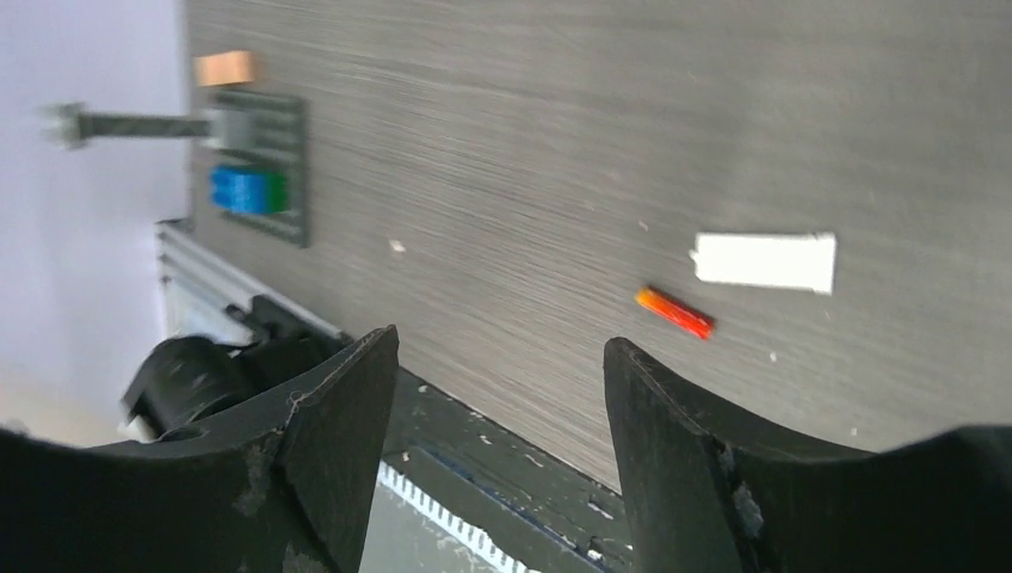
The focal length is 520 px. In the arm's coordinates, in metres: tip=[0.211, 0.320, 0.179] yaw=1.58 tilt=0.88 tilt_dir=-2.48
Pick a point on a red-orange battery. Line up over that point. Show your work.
Red-orange battery: pixel (655, 301)
Where the gripper would land: (682, 266)
Offset right in the image ≈ -0.011 m
Offset up in the image ≈ -0.020 m
Image right, in the arm's axes = (cos(yaw), sin(yaw)) = (cos(1.58), sin(1.58)) = (-0.009, 1.000)
Image up, in the arm's axes = (-sin(yaw), cos(yaw)) = (-1.000, -0.009)
Move = offset right × image right + offset up × image up = -0.011 × (-0.009, 1.000) + (-0.020) × (-1.000, -0.009) = (0.020, -0.011) m
Goal = tip + move = (0.211, 0.320) + (0.020, -0.011) = (0.231, 0.309) m
Length of the move = √(0.020² + (-0.011)²) = 0.023 m
Lined up already (within 0.02 m)? 0.023 ≥ 0.02, so no
